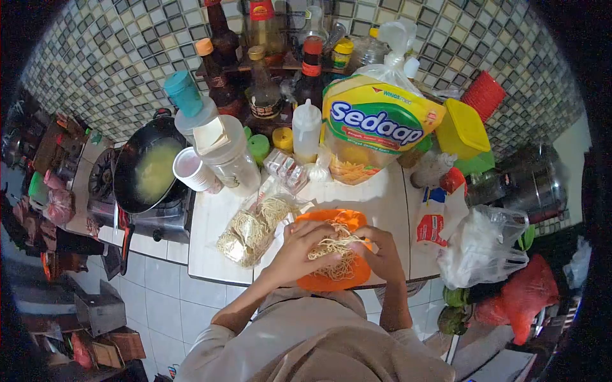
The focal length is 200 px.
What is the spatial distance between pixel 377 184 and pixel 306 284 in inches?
12.15

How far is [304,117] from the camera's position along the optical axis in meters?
0.33

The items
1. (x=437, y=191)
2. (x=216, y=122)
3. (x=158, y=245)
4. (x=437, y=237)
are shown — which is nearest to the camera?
(x=216, y=122)

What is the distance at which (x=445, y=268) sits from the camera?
1.303 feet

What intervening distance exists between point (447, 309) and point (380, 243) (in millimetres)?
1580

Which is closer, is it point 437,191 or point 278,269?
point 278,269

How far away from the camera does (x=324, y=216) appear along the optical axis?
0.41m

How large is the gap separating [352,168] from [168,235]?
0.60m

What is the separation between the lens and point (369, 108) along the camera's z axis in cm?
27.6

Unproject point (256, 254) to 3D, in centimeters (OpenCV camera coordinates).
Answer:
(-9.1, 12.6, 41.2)

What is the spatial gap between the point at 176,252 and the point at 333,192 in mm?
617

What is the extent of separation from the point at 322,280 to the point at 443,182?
0.43m

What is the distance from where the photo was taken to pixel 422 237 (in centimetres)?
41.7

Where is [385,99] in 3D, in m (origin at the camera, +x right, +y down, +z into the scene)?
(0.133, -0.149, 0.252)

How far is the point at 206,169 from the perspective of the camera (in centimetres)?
35.5

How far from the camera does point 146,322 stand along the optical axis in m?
1.10

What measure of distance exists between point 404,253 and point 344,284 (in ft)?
0.62

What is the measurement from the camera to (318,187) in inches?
19.47

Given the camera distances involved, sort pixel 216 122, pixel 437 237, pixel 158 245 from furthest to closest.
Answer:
pixel 158 245, pixel 437 237, pixel 216 122

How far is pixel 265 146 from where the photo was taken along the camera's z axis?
428mm

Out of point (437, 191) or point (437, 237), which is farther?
point (437, 191)

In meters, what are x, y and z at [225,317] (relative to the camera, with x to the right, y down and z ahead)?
(-0.138, 0.229, 0.301)
